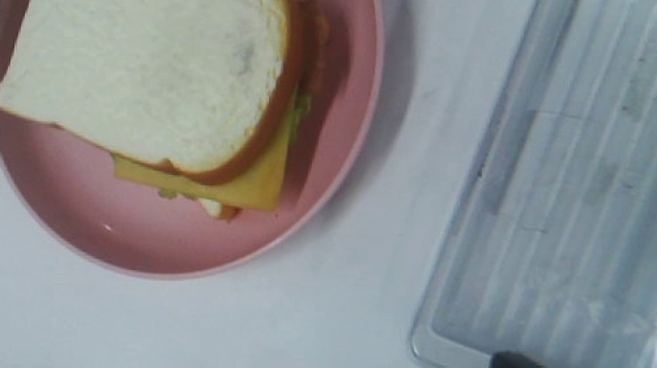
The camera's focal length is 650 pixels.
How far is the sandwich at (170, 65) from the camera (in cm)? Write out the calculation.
True size ≈ 13.7 cm
Edge pixels: (26, 13), (304, 114)
Size in the image = √((304 - 26)² + (114 - 13)²) = 296 px
Depth = focal length · true size / size in the image = 650 · 13.7 / 296 = 30.1 cm
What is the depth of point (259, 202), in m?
0.305
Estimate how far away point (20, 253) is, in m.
0.374
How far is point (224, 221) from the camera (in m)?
0.334
